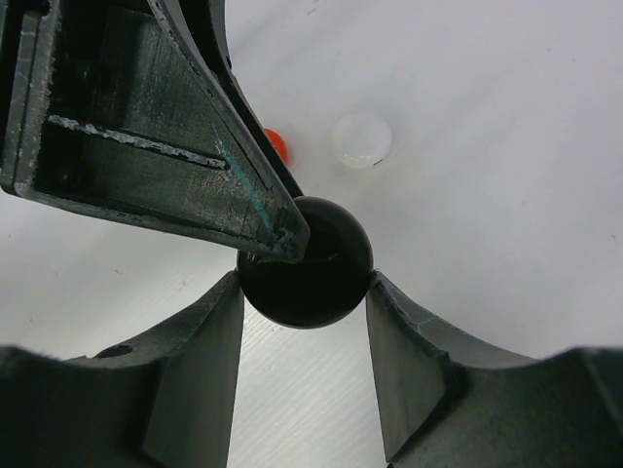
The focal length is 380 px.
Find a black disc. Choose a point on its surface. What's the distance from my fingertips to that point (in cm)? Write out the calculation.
Where the fingertips would meet: pixel (306, 278), depth ≈ 14.9 cm
Black disc: pixel (310, 292), depth ≈ 12.7 cm
Ahead = object depth - fingertip depth = 12.7 - 14.9 = -2.2 cm
Right of the fingertips ≈ 0.1 cm
Down from the fingertips ≈ 0.2 cm
Total distance = √(ahead² + right² + down²) = √((-2.2)² + 0.1² + 0.2²) = 2.2 cm
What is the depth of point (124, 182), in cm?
11.2
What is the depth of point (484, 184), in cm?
28.9
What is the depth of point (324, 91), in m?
0.34
